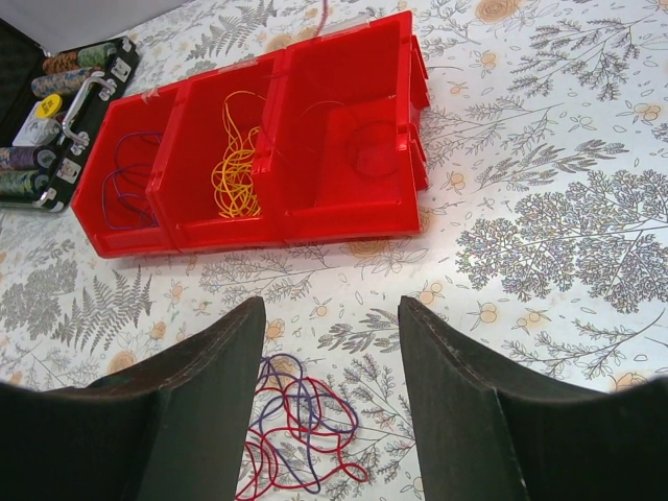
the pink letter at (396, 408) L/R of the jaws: No pink letter in this image.
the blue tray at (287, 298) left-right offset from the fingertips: Not in the image.
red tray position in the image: (407, 63)
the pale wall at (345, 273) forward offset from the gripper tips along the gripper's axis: Can't see any pale wall.
